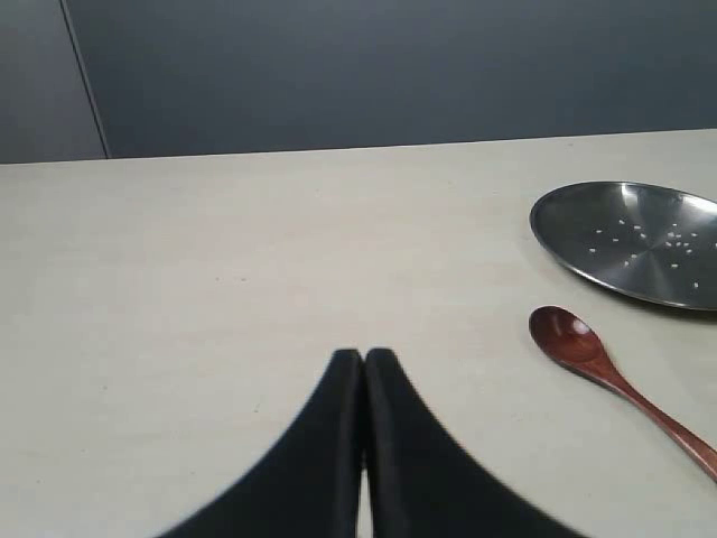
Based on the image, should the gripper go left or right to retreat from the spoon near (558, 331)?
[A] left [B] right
A

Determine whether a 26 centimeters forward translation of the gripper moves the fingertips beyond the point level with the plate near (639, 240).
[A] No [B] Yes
A

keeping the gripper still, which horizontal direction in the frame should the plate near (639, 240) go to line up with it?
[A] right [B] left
B

